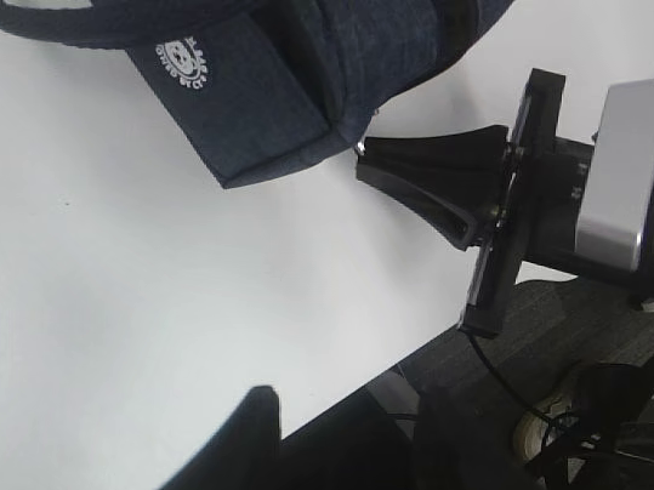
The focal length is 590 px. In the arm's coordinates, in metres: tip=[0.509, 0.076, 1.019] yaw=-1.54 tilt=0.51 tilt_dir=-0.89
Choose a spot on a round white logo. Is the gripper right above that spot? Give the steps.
Round white logo: pixel (183, 60)
Going straight down, the gripper lands at: (172, 298)
Gap right in the image ≈ -0.003 m
Gap up in the image ≈ 0.119 m
Image right, in the arm's axes = (cos(yaw), sin(yaw)) = (cos(-1.54), sin(-1.54)) = (0.031, -1.000)
Image up, in the arm's axes = (-sin(yaw), cos(yaw)) = (1.000, 0.031)
Move = gap right * image right + gap up * image up = -0.003 * (0.031, -1.000) + 0.119 * (1.000, 0.031) = (0.119, 0.007) m
Goal = tip + move = (0.509, 0.076) + (0.119, 0.007) = (0.628, 0.083) m
Length of the move = sqrt(0.119^2 + 0.007^2) = 0.119 m
Lined up (within 0.02 m)? 0.119 >= 0.02, so no
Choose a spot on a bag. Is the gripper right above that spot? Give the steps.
Bag: pixel (272, 85)
Going straight down, the gripper lands at: (172, 298)
Gap right in the image ≈ 0.025 m
Gap up in the image ≈ 0.100 m
Image right, in the arm's axes = (cos(yaw), sin(yaw)) = (cos(-1.54), sin(-1.54)) = (0.031, -1.000)
Image up, in the arm's axes = (-sin(yaw), cos(yaw)) = (1.000, 0.031)
Move = gap right * image right + gap up * image up = 0.025 * (0.031, -1.000) + 0.100 * (1.000, 0.031) = (0.101, -0.022) m
Goal = tip + move = (0.509, 0.076) + (0.101, -0.022) = (0.610, 0.054) m
Length of the move = sqrt(0.101^2 + (-0.022)^2) = 0.103 m
Lined up (within 0.02 m)? 0.103 >= 0.02, so no
